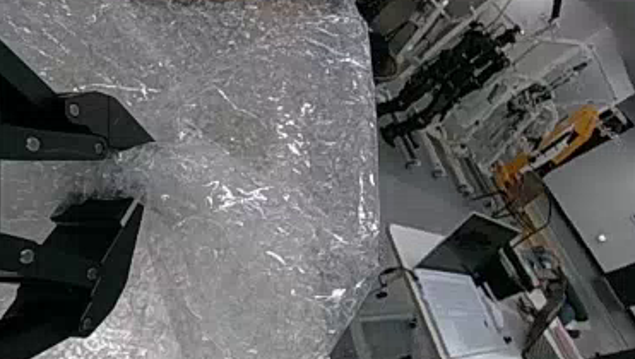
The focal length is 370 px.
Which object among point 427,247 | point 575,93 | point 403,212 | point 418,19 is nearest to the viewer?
point 427,247

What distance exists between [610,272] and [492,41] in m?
6.283

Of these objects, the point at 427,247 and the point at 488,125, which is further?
the point at 488,125

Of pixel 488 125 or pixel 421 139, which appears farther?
pixel 488 125

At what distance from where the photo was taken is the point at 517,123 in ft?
15.539

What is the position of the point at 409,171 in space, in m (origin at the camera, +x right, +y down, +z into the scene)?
(0.869, -0.074, 3.525)

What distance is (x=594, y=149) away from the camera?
22.364 ft

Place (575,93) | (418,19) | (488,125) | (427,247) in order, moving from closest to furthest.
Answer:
(427,247), (418,19), (488,125), (575,93)

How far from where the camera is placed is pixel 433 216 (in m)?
3.342

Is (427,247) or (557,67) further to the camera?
(557,67)

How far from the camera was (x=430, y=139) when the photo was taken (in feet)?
15.054

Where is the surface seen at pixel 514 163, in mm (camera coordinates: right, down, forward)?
(3149, -262, 5989)

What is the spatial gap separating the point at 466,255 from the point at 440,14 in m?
3.042

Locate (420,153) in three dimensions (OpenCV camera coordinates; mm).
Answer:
(1092, -284, 3983)

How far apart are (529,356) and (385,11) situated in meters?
4.577

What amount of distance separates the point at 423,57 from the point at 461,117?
154.8cm

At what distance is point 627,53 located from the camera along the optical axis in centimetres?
591.5

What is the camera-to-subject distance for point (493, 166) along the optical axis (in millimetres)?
6070

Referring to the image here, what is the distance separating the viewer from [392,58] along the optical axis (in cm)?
224.6

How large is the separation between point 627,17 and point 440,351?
21.050 ft

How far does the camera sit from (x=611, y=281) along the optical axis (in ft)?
22.207

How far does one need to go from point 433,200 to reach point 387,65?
1773 millimetres

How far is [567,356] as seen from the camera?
59.19 inches
